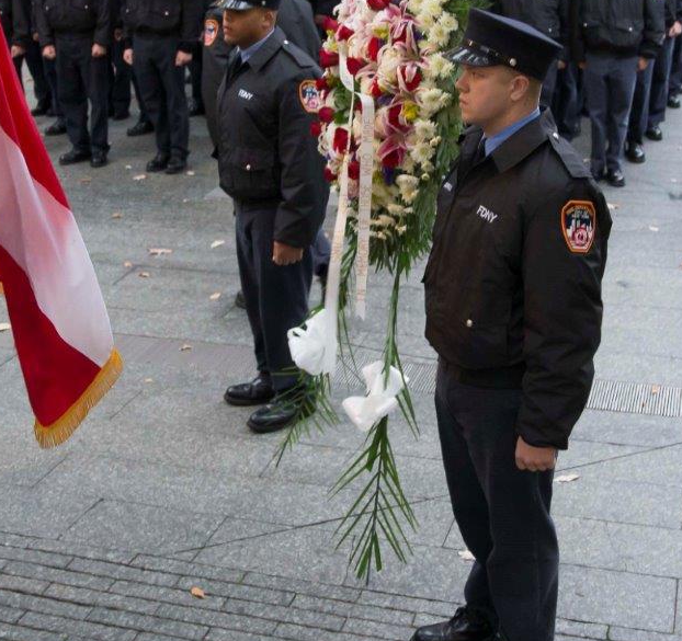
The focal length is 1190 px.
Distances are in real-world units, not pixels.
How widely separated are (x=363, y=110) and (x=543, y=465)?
4.08 ft

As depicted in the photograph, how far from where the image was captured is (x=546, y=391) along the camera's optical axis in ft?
10.5

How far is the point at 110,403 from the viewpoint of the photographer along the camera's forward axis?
19.8ft

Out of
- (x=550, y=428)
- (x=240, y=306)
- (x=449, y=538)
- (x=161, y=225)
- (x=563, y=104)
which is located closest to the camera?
(x=550, y=428)

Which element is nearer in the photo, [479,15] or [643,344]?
[479,15]

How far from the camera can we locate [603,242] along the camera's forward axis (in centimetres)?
328

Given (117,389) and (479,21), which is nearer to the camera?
(479,21)

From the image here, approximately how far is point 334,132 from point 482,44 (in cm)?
88

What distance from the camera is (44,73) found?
13.2 m

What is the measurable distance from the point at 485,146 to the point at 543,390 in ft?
2.37

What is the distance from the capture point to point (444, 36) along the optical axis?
141 inches

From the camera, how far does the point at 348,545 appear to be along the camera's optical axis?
15.2 feet

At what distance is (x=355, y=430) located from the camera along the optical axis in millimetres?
5648

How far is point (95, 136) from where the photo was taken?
36.0 feet

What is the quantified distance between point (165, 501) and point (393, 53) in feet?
7.59

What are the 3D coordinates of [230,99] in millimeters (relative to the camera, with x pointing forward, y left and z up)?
(5460, 506, 1017)

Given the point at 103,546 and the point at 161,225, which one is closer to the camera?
the point at 103,546

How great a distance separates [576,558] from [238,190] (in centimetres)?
227

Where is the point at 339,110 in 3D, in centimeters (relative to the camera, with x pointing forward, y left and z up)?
(402, 1, 71)

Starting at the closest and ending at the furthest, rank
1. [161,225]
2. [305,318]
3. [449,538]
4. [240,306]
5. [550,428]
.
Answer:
[550,428]
[449,538]
[305,318]
[240,306]
[161,225]

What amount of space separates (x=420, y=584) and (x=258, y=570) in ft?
2.01

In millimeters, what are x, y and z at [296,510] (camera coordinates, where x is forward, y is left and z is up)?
(4926, 182, -778)

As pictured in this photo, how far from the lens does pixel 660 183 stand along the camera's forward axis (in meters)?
10.2
